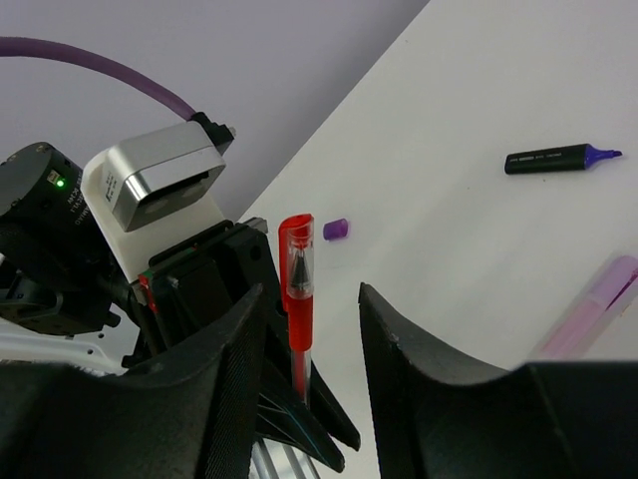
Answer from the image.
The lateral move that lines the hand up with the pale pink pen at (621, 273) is 237 millimetres to the right.
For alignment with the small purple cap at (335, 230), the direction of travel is right.
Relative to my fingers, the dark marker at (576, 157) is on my right.
